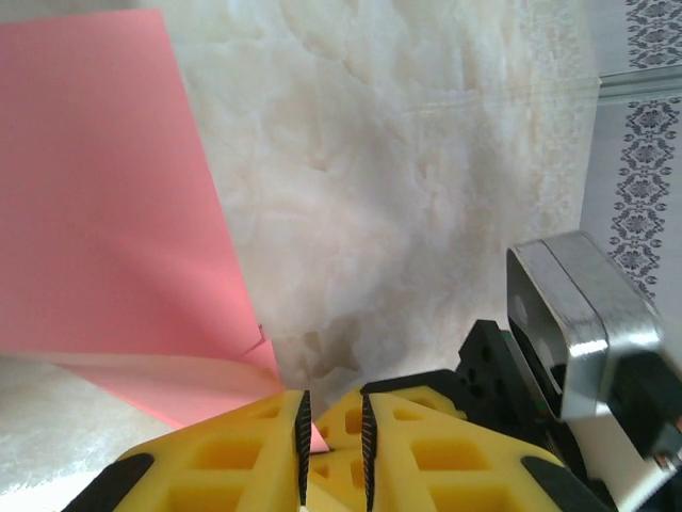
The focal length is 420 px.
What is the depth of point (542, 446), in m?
0.14
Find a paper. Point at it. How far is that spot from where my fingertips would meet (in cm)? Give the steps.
Where the fingertips would meet: at (337, 412), depth ~ 9.4 cm
Paper: at (119, 266), depth ~ 10.8 cm
Ahead = object depth - fingertip depth = 10.8 - 9.4 = 1.4 cm
Right of the fingertips ~ -5.6 cm
Down from the fingertips ~ -3.3 cm
Total distance = sqrt(ahead**2 + right**2 + down**2) = sqrt(1.4**2 + (-5.6)**2 + (-3.3)**2) = 6.6 cm
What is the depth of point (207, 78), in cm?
12.1
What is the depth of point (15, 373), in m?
0.09
